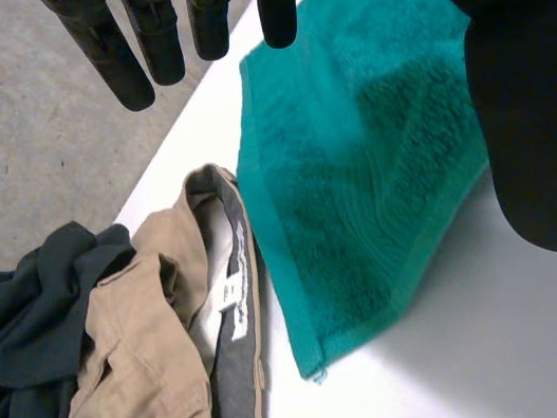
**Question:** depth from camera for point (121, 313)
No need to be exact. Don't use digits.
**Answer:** Twenty-five centimetres

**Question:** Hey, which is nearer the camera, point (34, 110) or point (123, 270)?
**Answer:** Point (123, 270)

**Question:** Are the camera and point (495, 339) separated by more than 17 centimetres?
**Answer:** No

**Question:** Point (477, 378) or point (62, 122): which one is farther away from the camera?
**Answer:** Point (62, 122)

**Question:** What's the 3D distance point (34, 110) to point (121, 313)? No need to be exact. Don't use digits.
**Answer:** Forty-two centimetres

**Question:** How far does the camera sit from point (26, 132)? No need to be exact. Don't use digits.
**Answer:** Fifty-six centimetres

